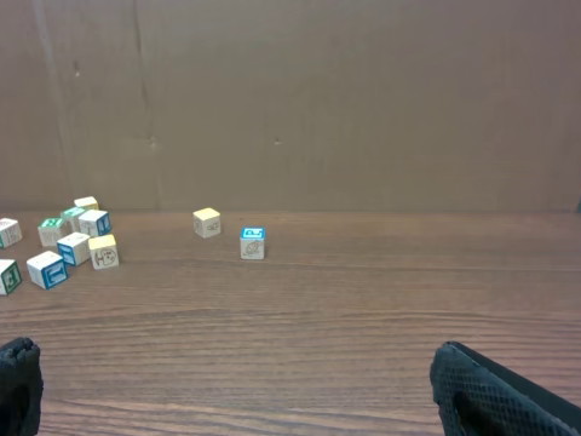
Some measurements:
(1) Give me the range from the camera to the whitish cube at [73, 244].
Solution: 48.7 cm.
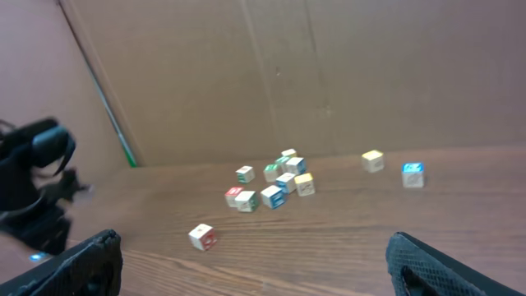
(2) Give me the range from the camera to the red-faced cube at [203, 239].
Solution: 43.6 cm.
